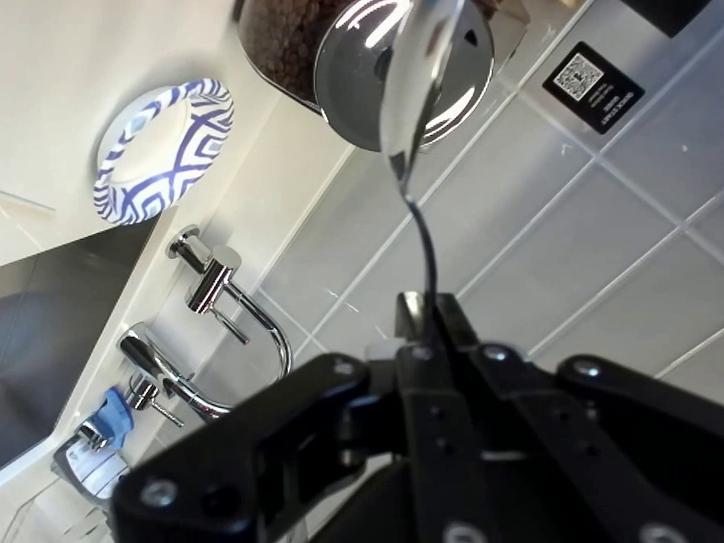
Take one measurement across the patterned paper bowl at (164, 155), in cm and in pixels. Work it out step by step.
True span: about 14.3 cm
Opposite edges: (96, 209), (222, 83)
Span in the image = sqrt((222 - 96)^2 + (209 - 83)^2) = 178 px
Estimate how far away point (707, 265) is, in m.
0.53
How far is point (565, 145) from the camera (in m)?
0.55
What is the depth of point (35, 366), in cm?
92.7
